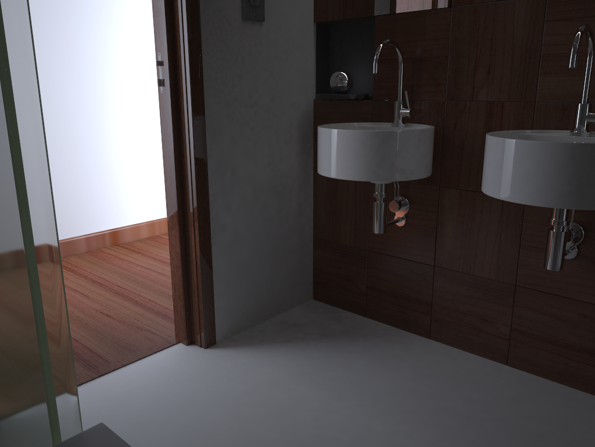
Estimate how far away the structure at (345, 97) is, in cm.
218.2
